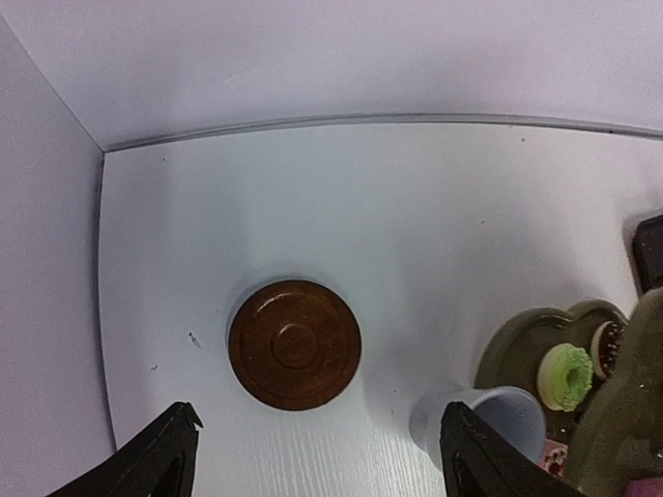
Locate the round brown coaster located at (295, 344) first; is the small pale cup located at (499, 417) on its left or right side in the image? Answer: right
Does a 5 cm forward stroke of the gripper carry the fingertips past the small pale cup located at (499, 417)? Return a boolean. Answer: false
